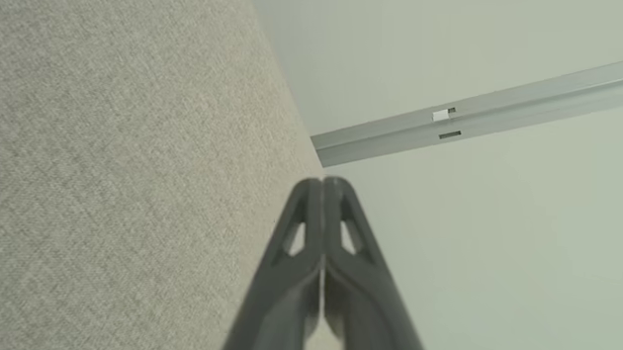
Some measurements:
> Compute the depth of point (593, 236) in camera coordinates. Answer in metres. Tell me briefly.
Roughly 0.880 m from the viewpoint.
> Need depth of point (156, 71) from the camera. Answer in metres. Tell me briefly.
Looks like 0.244 m.
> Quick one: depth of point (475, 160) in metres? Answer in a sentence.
It's about 0.821 m away.
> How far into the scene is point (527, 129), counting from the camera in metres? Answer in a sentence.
Point (527, 129) sits about 0.778 m away.
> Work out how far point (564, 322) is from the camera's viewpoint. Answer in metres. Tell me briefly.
Depth: 1.012 m.
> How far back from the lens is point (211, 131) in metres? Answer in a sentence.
I'd say 0.282 m.
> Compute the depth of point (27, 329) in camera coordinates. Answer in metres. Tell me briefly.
Around 0.156 m.
